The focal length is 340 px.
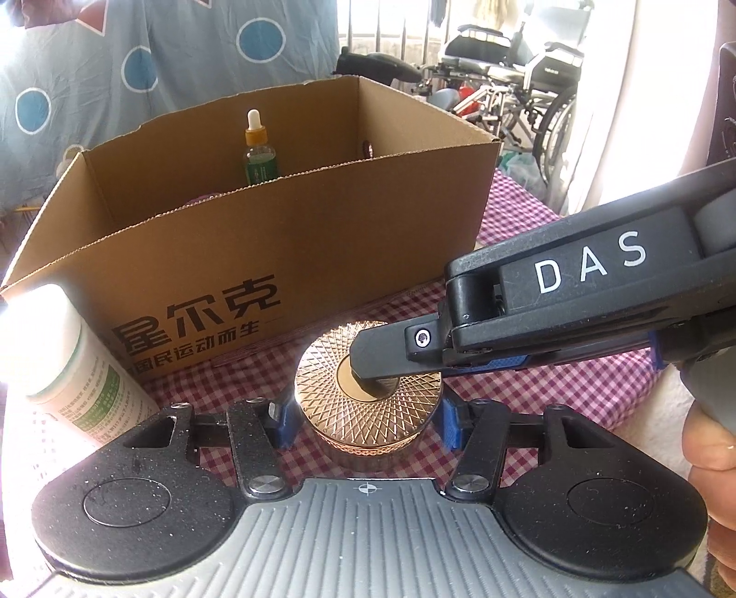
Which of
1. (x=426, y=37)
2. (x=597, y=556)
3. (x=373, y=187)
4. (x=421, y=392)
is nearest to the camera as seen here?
(x=597, y=556)

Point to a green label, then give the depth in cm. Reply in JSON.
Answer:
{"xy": [103, 402], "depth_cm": 11.6}

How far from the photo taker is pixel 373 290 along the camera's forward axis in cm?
22.7

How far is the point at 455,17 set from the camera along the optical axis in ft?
4.177

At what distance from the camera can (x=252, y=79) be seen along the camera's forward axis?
3.792 feet

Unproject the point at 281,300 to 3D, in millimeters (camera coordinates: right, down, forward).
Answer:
(-50, -2, 195)

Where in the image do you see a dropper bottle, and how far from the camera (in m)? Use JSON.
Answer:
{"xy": [258, 152], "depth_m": 0.280}

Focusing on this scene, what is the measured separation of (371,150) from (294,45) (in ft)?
4.064

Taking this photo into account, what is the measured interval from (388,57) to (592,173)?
29.93 inches

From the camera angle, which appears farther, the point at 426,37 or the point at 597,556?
the point at 426,37

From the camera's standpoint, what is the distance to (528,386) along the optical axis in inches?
7.59

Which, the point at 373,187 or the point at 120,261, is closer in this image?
the point at 120,261

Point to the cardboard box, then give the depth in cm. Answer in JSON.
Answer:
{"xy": [284, 249], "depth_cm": 17.1}

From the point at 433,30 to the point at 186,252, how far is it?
182.1cm

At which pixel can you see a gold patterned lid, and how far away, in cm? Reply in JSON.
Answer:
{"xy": [368, 387], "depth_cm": 11.5}

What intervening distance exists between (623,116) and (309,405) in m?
1.132

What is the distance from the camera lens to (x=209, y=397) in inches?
7.26

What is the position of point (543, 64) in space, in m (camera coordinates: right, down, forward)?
(0.577, -0.788, 0.829)

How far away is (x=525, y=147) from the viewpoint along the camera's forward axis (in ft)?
3.747

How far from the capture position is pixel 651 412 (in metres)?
0.189

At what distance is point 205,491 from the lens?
56mm
